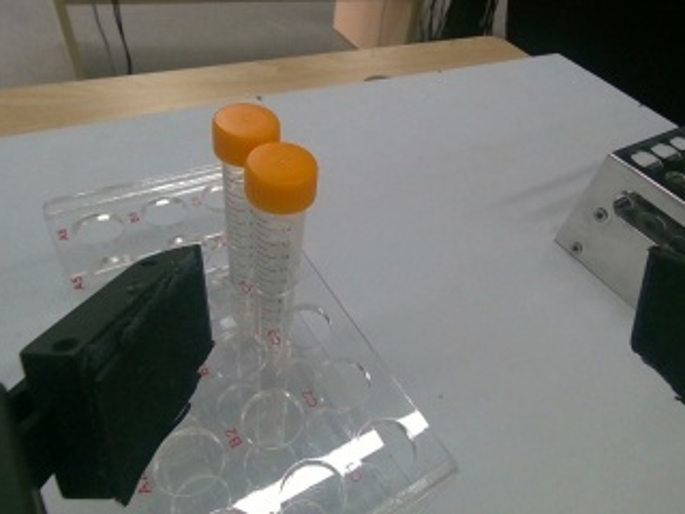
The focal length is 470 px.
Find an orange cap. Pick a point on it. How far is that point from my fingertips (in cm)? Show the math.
Where the fingertips would meet: at (413, 265), depth ≈ 11.2 cm
Orange cap: at (245, 123), depth ≈ 14.4 cm
Ahead = object depth − fingertip depth = 14.4 − 11.2 = 3.2 cm
Right of the fingertips ≈ -4.9 cm
Down from the fingertips ≈ -4.3 cm
Total distance = √(ahead² + right² + down²) = √(3.2² + (-4.9)² + (-4.3)²) = 7.3 cm
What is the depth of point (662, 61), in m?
1.02
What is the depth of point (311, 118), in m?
0.38
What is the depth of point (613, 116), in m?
0.48
